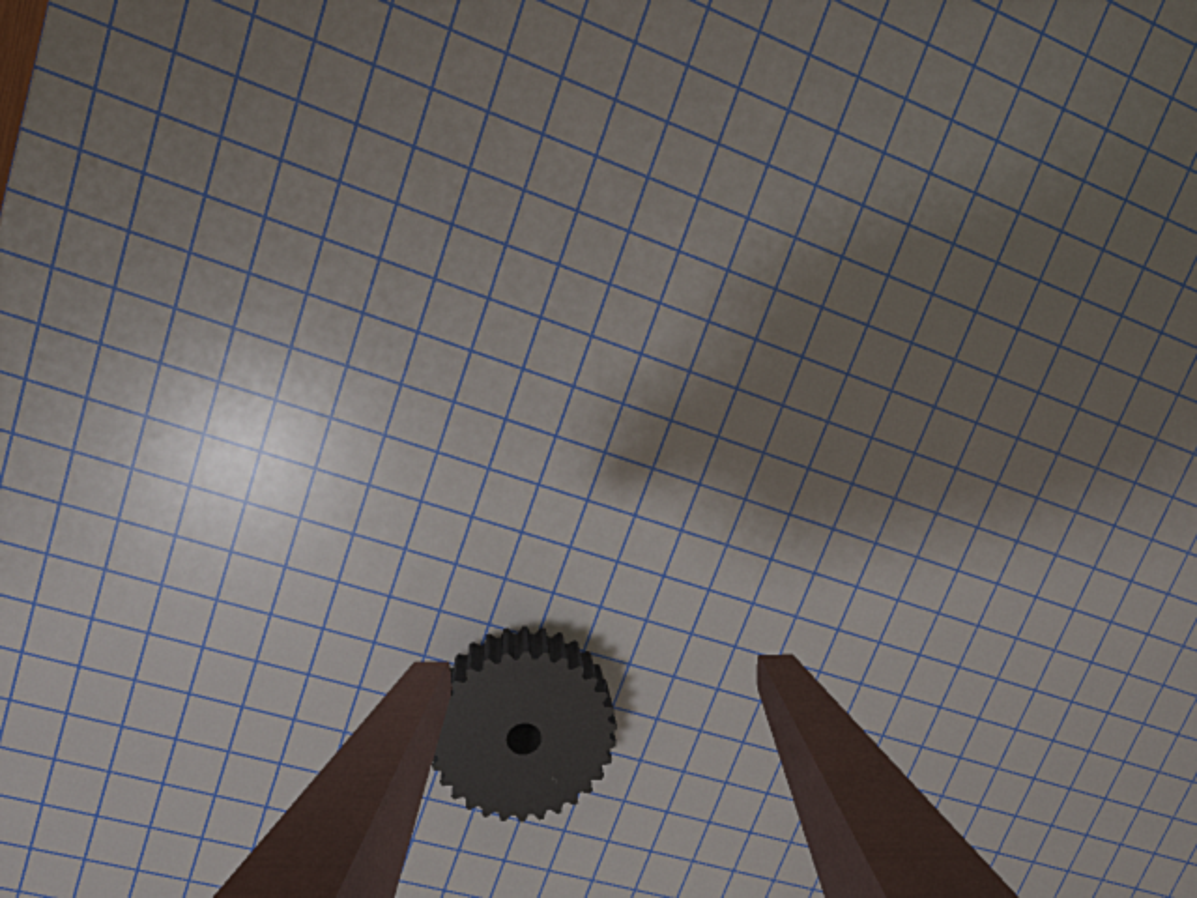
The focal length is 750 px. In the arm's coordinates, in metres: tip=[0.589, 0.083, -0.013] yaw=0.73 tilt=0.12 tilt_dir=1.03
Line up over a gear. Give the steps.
Gear: pixel (524, 754)
Where the gripper would land: (565, 525)
Error right in the image ≈ -0.013 m
Error up in the image ≈ -0.057 m
Image right, in the arm's axes = (cos(yaw), sin(yaw)) = (cos(0.73), sin(0.73)) = (0.745, 0.667)
Image up, in the arm's axes = (-sin(yaw), cos(yaw)) = (-0.667, 0.745)
Move = error right × image right + error up × image up = -0.013 × (0.745, 0.667) + (-0.057) × (-0.667, 0.745) = (0.028, -0.051) m
Target = tip + move = (0.589, 0.083) + (0.028, -0.051) = (0.617, 0.032) m
Length of the move = √(0.028² + (-0.051)²) = 0.058 m
Already lined up (within 0.02 m)? 0.058 ≥ 0.02, so no
